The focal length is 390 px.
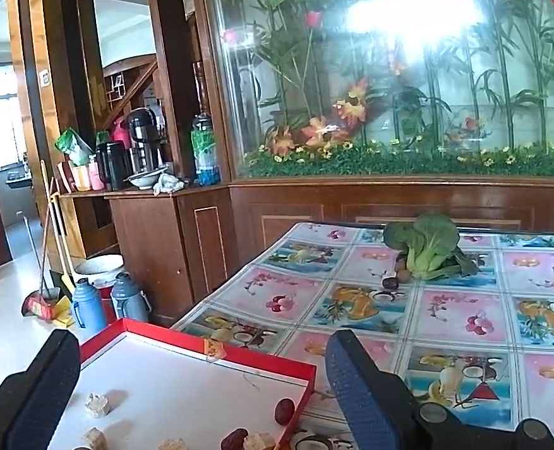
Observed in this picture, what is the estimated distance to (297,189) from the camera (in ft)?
4.831

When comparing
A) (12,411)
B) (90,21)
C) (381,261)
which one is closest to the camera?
(12,411)

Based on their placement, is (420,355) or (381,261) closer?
(420,355)

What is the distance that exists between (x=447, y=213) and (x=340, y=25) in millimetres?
771

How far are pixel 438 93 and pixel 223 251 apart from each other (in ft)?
3.531

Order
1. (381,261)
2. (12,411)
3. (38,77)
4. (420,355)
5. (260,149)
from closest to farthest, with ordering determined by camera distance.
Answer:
1. (12,411)
2. (420,355)
3. (381,261)
4. (260,149)
5. (38,77)

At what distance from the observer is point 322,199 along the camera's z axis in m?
1.448

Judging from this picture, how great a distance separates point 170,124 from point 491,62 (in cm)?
132.9

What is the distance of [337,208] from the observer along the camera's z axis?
1.435 m

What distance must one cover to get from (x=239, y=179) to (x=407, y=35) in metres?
0.876

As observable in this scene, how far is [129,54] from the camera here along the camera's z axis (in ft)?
16.387

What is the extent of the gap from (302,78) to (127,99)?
3.389 ft

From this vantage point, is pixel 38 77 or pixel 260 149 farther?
pixel 38 77

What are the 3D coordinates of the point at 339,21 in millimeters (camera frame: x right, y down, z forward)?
(260, -746, 1297)

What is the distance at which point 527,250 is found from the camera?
22.78 inches

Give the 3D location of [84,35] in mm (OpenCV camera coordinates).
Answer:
(-1062, -1114, 1856)

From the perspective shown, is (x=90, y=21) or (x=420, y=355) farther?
(x=90, y=21)

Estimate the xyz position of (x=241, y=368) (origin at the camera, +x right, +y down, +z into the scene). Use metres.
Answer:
(-0.033, 0.149, 0.386)

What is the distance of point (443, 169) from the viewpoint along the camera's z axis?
1.316 metres

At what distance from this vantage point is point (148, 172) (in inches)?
63.66

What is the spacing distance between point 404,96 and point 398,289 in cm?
99.2

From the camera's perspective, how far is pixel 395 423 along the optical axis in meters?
0.077

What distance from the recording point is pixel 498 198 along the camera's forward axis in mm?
1200
